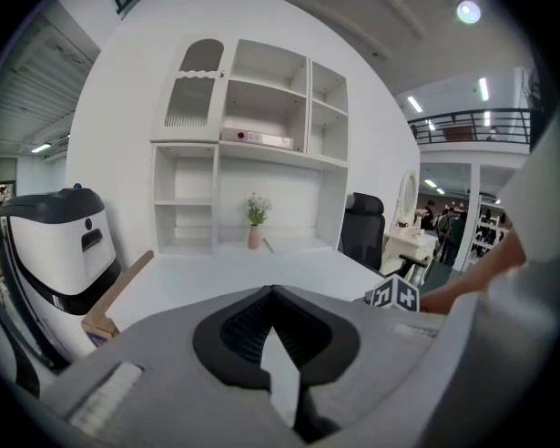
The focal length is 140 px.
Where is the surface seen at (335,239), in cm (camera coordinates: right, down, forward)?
(35.6, 10.4, 85.0)

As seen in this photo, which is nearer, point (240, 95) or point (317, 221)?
point (240, 95)

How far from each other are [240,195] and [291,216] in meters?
0.373

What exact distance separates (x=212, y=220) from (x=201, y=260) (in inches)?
7.38

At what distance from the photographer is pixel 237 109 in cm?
65.4

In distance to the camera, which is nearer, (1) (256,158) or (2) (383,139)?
(1) (256,158)

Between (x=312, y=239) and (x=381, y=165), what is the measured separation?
3.567 feet

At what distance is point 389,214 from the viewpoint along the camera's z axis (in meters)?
1.401

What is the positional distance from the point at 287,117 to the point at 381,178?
1.124 meters

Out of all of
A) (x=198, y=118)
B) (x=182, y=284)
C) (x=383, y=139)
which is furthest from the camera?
(x=383, y=139)

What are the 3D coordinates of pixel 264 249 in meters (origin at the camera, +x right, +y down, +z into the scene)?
(-0.087, 0.142, 0.767)

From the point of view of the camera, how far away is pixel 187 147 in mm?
458

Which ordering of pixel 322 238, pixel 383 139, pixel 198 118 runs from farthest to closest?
pixel 383 139 → pixel 322 238 → pixel 198 118

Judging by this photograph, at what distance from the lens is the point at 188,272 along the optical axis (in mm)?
452

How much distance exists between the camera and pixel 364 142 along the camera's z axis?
101.7cm

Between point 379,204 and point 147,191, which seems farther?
point 379,204

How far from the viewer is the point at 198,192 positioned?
0.715 meters

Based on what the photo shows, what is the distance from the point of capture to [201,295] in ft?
1.177

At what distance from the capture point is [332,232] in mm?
874

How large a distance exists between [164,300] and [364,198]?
1.345m

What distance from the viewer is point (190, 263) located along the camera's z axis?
0.514 m

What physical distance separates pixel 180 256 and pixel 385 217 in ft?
6.196

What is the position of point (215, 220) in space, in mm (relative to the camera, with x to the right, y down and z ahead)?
(-287, -13, 574)
